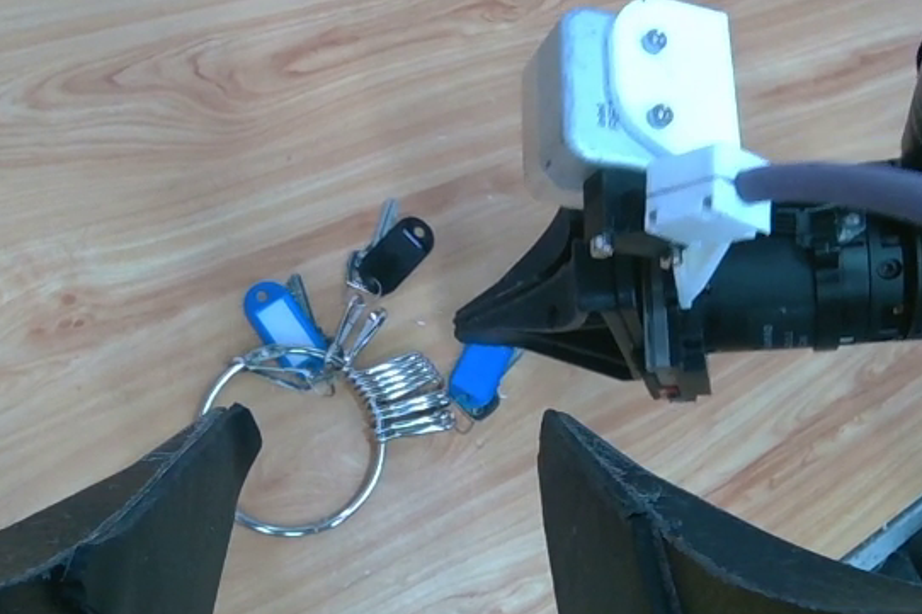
Direction in the image for moving the black tag to the blue-tagged key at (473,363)? Pick up or down.
[A] down
[B] up
=> [A] down
Is the blue-tagged key currently left of the gripper?
[A] No
[B] Yes
=> [A] No
